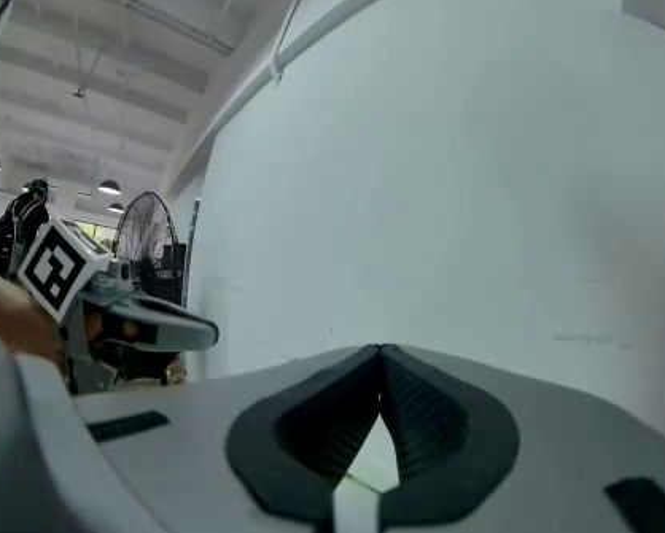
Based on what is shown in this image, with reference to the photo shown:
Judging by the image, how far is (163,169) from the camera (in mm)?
4398

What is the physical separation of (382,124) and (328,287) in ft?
1.353

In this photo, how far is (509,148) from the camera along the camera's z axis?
0.958 feet

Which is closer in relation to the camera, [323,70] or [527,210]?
[527,210]

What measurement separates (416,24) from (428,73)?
0.769ft

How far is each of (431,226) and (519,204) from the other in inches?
6.07

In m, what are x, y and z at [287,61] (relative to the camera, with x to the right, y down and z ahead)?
(-0.278, -1.014, 0.974)

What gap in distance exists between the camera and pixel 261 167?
3.173 ft

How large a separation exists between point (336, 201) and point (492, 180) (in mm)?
371

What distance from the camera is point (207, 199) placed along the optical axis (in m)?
1.602

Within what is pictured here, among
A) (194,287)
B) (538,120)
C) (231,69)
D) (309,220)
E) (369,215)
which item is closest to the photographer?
(538,120)

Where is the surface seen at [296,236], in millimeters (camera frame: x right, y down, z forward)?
(-105, -86, 704)

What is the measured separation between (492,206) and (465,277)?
12.5cm

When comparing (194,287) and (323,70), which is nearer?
(323,70)

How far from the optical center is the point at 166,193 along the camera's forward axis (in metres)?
3.969

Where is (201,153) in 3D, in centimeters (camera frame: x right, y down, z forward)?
(-140.2, -111.0, 225.7)

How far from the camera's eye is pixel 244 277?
0.950m

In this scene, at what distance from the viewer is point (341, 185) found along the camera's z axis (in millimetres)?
585

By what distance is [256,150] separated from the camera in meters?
1.045

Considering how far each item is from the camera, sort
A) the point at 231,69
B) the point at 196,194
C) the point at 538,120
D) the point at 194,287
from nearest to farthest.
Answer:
the point at 538,120 → the point at 194,287 → the point at 231,69 → the point at 196,194

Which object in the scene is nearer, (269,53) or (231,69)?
(269,53)

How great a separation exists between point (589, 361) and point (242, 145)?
1544 mm

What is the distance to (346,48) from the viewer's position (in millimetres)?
659
